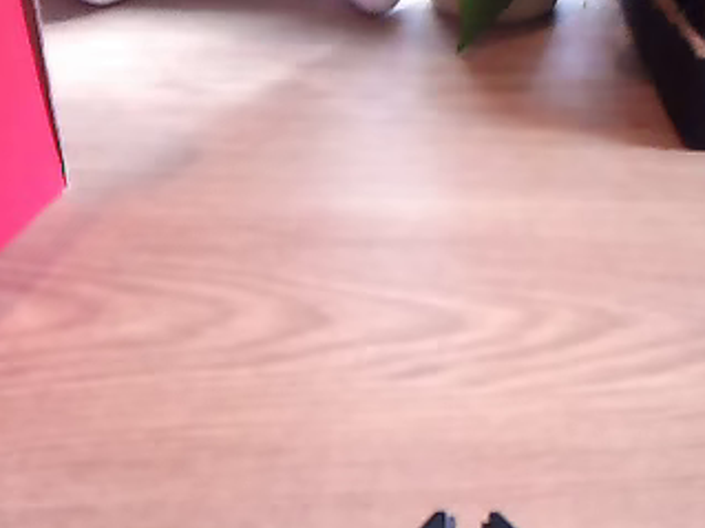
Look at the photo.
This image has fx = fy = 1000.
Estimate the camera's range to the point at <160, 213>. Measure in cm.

approx. 34.4 centimetres

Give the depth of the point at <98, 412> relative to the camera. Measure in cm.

approx. 26.7 centimetres

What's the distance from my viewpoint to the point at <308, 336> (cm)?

approx. 28.8 centimetres

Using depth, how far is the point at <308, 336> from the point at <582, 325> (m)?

approx. 0.079 metres

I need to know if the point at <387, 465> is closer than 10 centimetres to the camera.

no

